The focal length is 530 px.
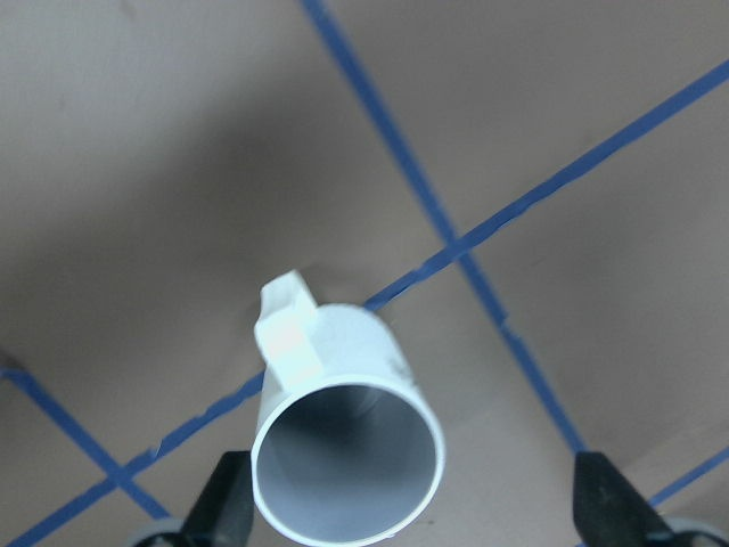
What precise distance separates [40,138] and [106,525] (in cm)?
27.6

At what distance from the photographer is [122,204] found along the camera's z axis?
1.081 ft

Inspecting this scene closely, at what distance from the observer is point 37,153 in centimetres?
31.6

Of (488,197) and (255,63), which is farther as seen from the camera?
(488,197)

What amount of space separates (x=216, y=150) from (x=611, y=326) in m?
0.310

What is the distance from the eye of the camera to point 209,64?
0.317m

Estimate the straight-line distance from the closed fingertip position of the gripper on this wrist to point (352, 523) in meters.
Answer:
0.140

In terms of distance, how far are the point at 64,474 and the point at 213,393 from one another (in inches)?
4.74

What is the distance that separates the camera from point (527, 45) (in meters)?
0.339

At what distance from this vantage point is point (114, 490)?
14.91 inches

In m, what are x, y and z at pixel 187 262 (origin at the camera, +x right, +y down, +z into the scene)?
(-0.119, -0.007, 0.344)

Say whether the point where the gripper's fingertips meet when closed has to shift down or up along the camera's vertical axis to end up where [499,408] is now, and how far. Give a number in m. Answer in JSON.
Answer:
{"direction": "down", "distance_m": 0.046}

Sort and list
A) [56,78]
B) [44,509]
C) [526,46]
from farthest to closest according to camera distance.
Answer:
1. [44,509]
2. [526,46]
3. [56,78]

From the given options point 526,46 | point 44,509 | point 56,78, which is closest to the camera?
point 56,78

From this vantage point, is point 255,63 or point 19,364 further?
point 19,364

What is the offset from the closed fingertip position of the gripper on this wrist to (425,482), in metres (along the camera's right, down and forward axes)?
(0.018, 0.053, 0.120)

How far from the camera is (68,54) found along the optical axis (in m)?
0.306

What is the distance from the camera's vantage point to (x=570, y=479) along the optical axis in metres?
0.432

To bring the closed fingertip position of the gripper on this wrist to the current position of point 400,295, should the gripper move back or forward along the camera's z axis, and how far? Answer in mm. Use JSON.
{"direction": "forward", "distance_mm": 210}

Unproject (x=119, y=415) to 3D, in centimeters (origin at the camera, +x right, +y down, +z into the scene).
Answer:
(-17.3, 9.9, 36.4)

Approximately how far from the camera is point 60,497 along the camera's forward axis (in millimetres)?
374

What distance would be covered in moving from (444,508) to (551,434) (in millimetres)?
105

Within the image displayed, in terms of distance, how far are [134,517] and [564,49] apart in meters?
0.445

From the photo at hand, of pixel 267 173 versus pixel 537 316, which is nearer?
pixel 267 173

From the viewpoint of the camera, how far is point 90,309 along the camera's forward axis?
1.125 feet

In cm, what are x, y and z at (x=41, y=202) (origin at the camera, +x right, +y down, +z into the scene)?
(-20.2, -4.3, 32.3)

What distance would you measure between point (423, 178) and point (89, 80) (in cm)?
21.1
